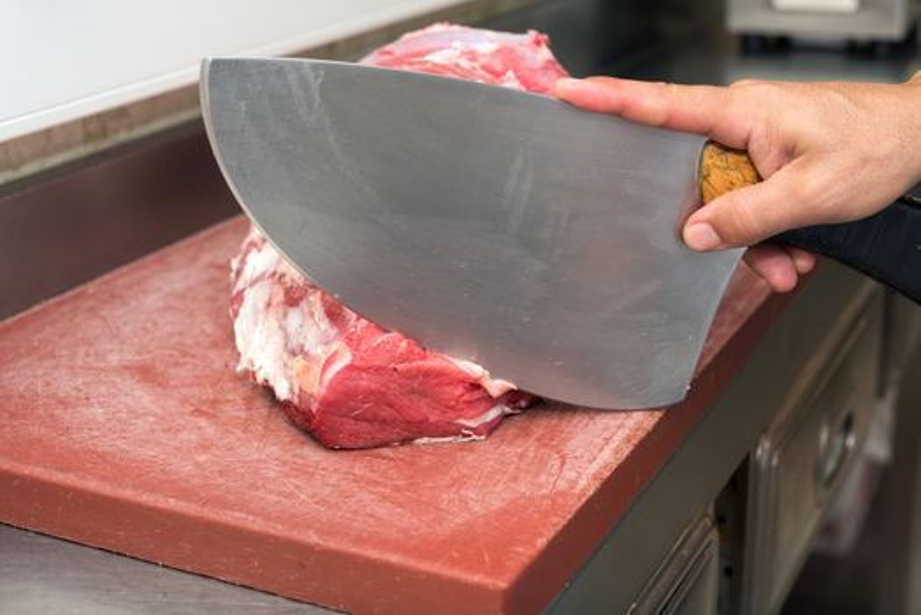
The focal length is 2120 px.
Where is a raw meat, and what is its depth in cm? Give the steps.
Location: (354, 348)
Opposite edges: (326, 443), (480, 32)
Size in pixels = sqrt((480 - 326)^2 + (443 - 32)^2) = 439 px
True size: about 22.6 cm
Depth = focal length * true size / size in pixels = 2120 * 22.6 / 439 = 109.1 cm
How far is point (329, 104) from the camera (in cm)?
101.8
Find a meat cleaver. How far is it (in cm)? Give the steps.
Location: (496, 222)
Opposite edges: (211, 132), (913, 290)
Size in pixels = sqrt((913 - 211)^2 + (290 - 132)^2) = 720 px
True size: about 35.5 cm
Depth = focal length * true size / size in pixels = 2120 * 35.5 / 720 = 104.5 cm
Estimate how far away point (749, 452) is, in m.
1.265
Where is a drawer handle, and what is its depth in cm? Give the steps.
Location: (835, 447)
Opposite edges: (823, 485), (848, 412)
Size in pixels = sqrt((848 - 823)^2 + (485 - 412)^2) = 77 px
True size: about 5.4 cm
Depth = focal length * true size / size in pixels = 2120 * 5.4 / 77 = 148.7 cm
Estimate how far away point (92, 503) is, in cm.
105.6
